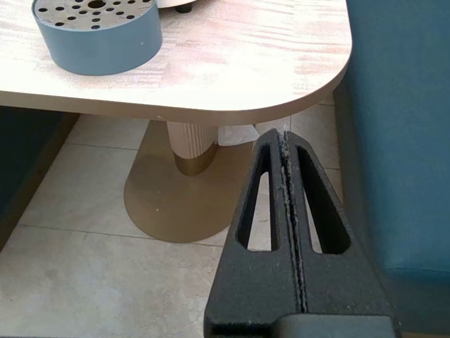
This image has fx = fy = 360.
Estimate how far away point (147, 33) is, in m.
0.363
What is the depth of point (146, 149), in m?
1.261
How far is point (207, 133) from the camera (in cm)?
110.0
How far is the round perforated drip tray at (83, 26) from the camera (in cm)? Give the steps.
Real size ≈ 11.1 cm
Endpoints: (43, 35), (157, 12)
Size in pixels = √((157 − 43)² + (35 − 12)²) = 116 px
Depth = focal length × real size / size in pixels = 360 × 11.1 / 116 = 34.4 cm
